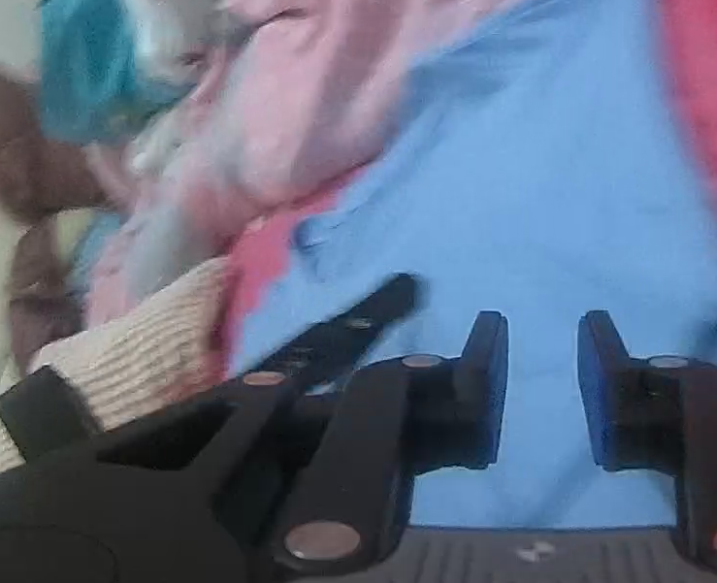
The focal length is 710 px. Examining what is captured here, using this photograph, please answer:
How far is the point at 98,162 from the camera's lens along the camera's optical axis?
111.6cm

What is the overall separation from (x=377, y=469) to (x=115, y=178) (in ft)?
3.700

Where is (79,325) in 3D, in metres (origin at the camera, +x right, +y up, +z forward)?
(-0.499, -0.077, 1.222)

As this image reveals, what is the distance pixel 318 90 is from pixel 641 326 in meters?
0.310

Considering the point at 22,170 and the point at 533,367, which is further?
the point at 22,170

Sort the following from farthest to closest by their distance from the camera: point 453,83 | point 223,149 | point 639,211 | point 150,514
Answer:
point 223,149
point 453,83
point 639,211
point 150,514

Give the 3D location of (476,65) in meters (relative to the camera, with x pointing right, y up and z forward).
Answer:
(0.056, 0.109, 0.335)

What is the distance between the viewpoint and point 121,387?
65.1 centimetres

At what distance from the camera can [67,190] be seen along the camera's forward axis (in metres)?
1.307

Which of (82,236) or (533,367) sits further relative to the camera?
(82,236)

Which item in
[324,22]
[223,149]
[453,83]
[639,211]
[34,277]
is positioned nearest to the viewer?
[639,211]

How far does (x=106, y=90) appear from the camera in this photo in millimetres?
869

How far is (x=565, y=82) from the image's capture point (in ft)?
0.896

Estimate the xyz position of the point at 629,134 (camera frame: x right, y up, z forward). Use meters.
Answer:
(0.088, 0.051, 0.221)

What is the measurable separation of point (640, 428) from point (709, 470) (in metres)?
0.021

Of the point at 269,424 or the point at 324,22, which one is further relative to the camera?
the point at 324,22

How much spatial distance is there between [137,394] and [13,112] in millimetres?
868

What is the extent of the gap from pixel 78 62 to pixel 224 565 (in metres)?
0.914

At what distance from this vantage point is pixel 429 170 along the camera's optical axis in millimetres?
376

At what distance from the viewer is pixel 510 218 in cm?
27.4

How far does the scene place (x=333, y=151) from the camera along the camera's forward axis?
47.4 centimetres

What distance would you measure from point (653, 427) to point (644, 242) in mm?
123

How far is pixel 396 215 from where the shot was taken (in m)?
0.394
